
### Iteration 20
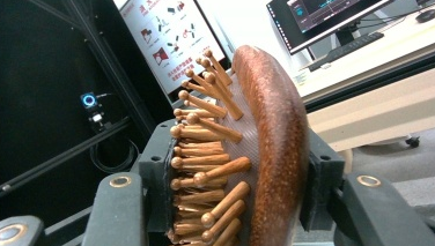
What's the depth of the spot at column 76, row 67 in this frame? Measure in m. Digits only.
1.3
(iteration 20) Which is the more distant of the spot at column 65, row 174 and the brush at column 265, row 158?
spot at column 65, row 174

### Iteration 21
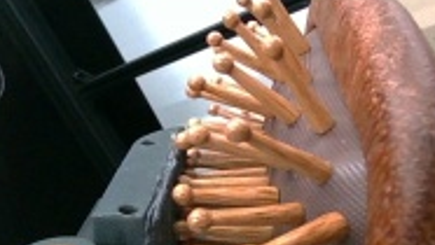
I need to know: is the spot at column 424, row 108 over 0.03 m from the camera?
yes
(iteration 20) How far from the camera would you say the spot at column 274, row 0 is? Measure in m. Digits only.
1.5
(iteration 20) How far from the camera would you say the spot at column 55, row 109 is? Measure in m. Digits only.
1.2
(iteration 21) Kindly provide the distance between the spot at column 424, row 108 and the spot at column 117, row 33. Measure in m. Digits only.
1.6
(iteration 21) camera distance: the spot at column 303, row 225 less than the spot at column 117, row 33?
yes
